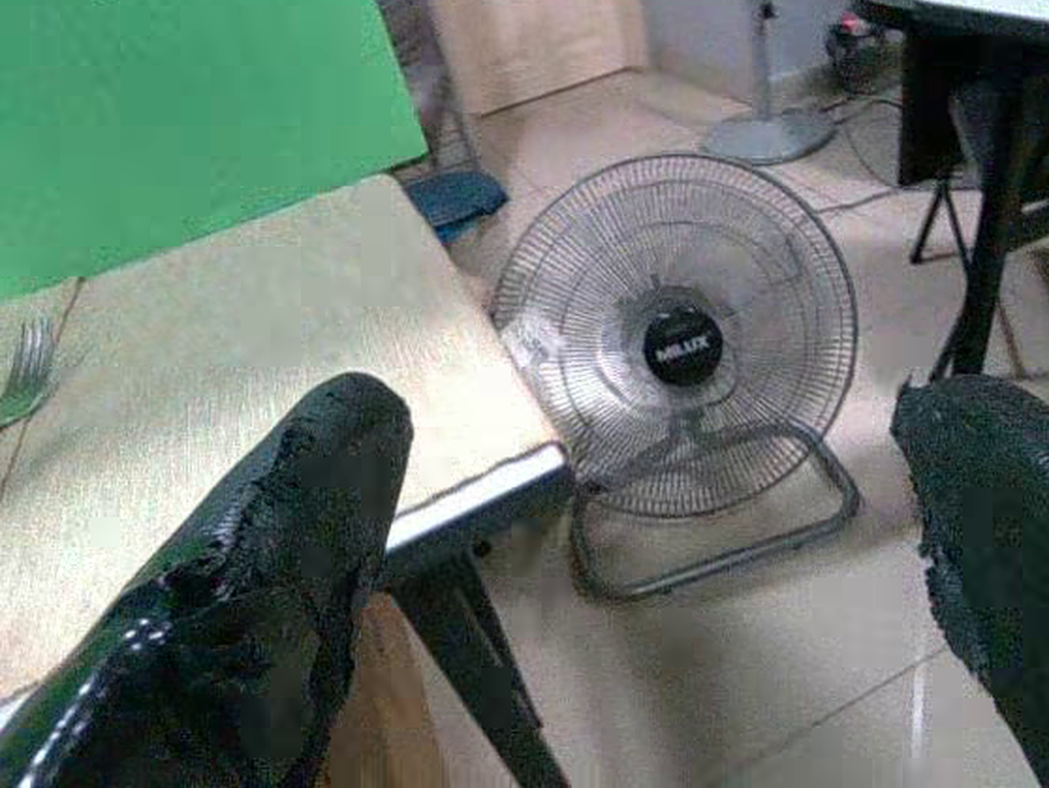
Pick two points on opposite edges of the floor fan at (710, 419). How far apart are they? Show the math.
True size: about 49.9 cm
Edges: (628, 162), (756, 560)
Size in the image = sqrt((756 - 628)^2 + (560 - 162)^2) = 418 px
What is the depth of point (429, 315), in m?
0.36
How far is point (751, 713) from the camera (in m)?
0.80
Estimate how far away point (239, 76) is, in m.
0.46
